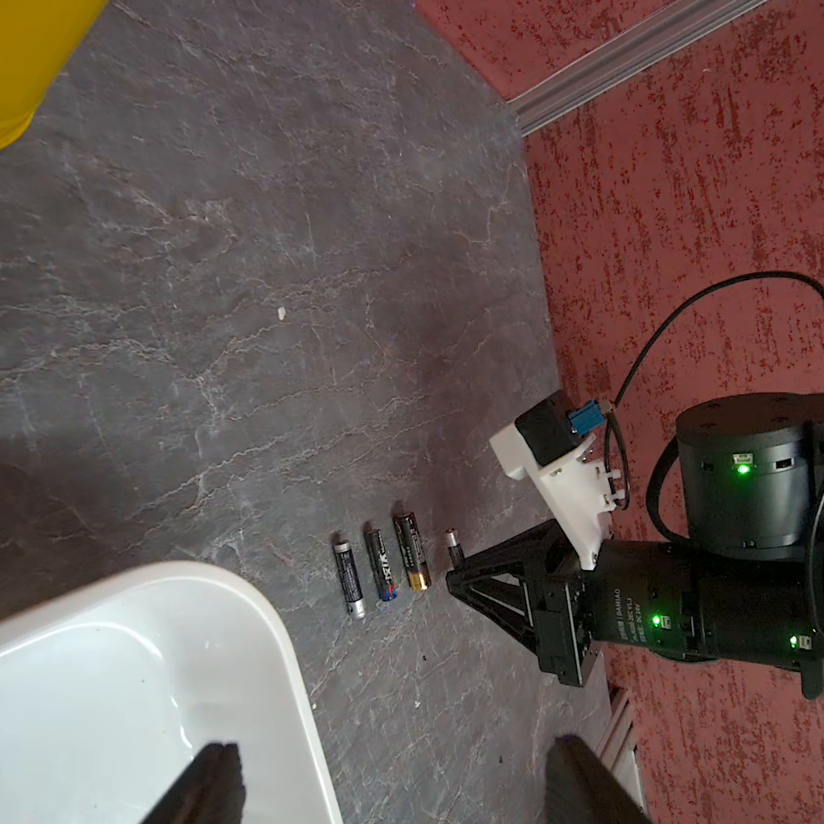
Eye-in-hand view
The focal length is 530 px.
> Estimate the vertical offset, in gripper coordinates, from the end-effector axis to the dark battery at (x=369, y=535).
9.8 cm down
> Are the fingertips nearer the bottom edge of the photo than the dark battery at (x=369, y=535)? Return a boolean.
true
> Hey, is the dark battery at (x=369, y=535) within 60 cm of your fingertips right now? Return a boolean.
true
